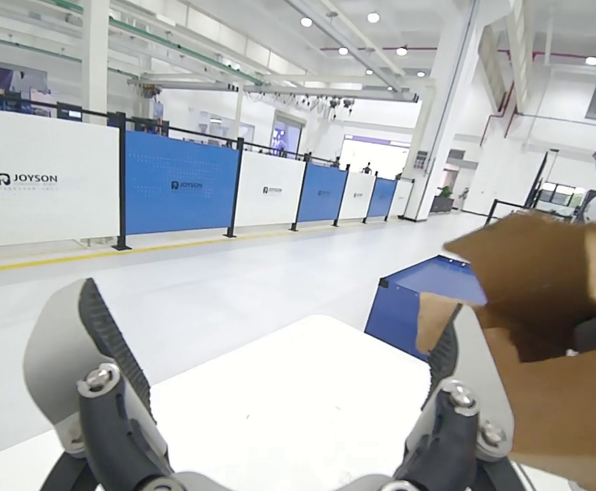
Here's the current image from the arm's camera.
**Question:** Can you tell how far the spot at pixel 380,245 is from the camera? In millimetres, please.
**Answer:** Its depth is about 4945mm.

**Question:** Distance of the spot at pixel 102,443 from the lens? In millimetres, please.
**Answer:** I'd say 59mm.

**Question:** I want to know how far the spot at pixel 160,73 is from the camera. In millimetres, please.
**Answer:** The spot at pixel 160,73 sits about 5776mm away.

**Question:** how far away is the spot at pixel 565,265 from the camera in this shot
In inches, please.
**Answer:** Depth: 5.5in.

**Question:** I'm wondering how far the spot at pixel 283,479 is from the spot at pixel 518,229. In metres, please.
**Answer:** Best guess: 0.400m.

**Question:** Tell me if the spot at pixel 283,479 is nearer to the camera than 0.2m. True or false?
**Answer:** False

